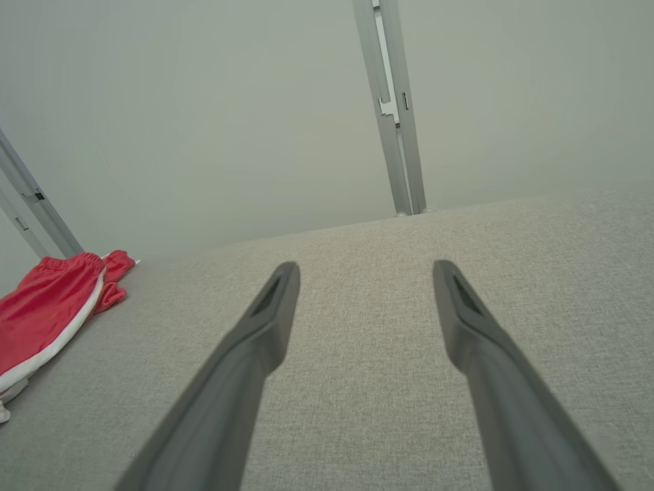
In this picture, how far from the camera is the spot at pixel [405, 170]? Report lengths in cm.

Estimated at 75.1 cm.

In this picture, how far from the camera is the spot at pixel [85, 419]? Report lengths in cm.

Estimated at 31.4 cm.

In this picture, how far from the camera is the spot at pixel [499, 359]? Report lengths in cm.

Estimated at 7.1 cm.

